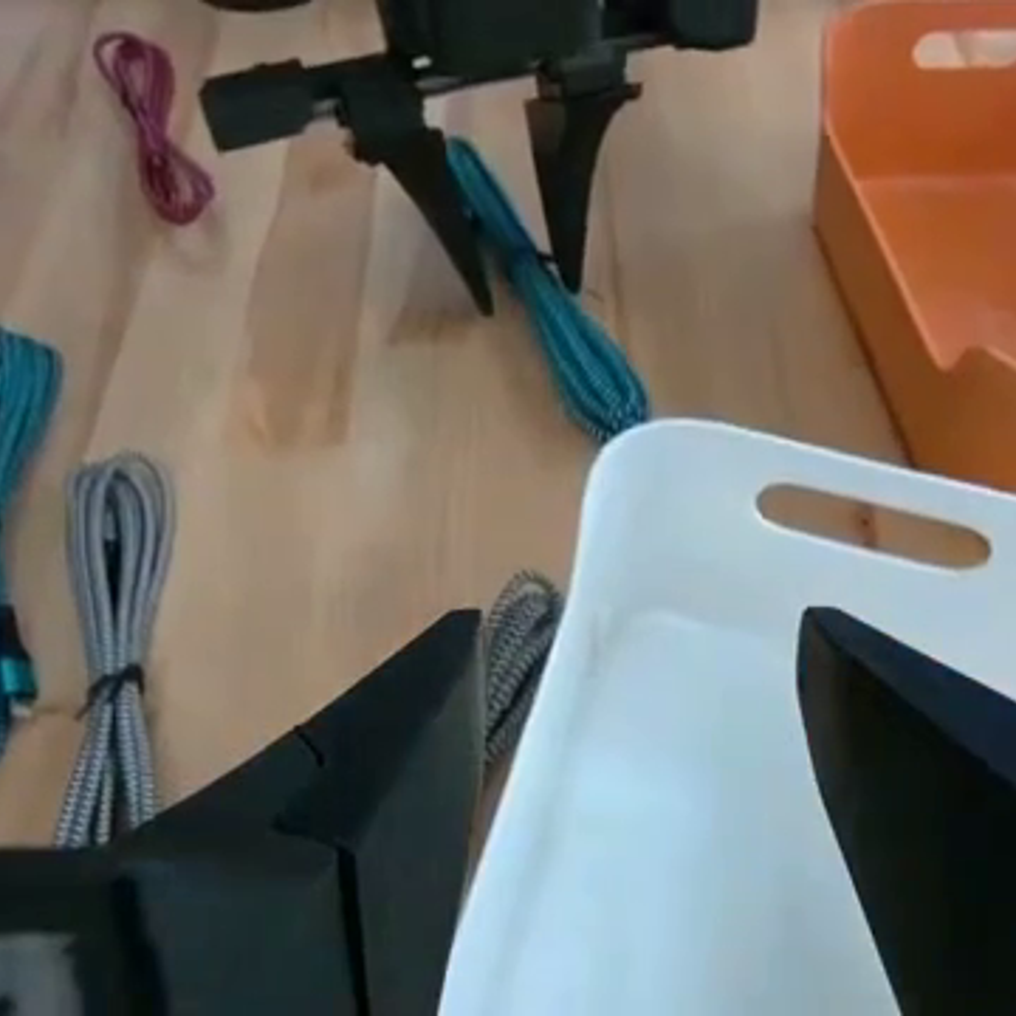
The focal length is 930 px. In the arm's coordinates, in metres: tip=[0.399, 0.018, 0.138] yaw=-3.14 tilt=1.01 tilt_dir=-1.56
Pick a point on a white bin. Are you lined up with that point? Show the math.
White bin: pixel (729, 735)
Going straight down, the gripper lands at: (627, 936)
Offset right in the picture ≈ 0.030 m
Offset up in the picture ≈ 0.052 m
Picture right, in the arm's axes = (cos(yaw), sin(yaw)) = (cos(-3.14), sin(-3.14)) = (-1.000, -0.002)
Picture up, in the arm's axes = (-sin(yaw), cos(yaw)) = (0.002, -1.000)
Move = offset right * picture right + offset up * picture up = 0.030 * (-1.000, -0.002) + 0.052 * (0.002, -1.000) = (-0.030, -0.052) m
New position = tip + move = (0.399, 0.018) + (-0.030, -0.052) = (0.369, -0.034) m
Distance to move = sqrt((-0.030)^2 + (-0.052)^2) = 0.060 m
Lined up (within 0.02 m)? 0.060 >= 0.02, so no
